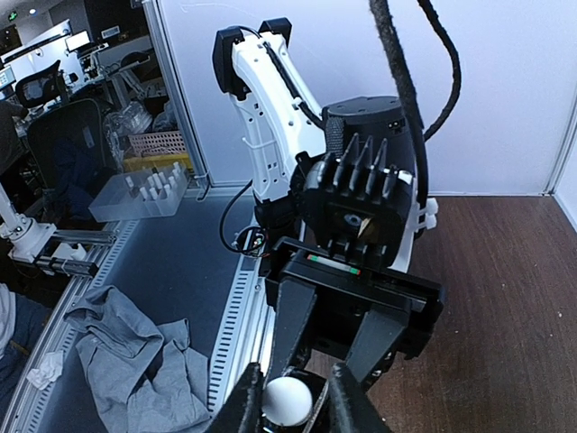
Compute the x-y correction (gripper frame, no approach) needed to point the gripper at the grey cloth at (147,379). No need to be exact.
The gripper should go 24 cm left and 32 cm down.
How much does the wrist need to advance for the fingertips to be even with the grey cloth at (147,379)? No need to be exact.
Roughly 20 cm ahead of the tips.
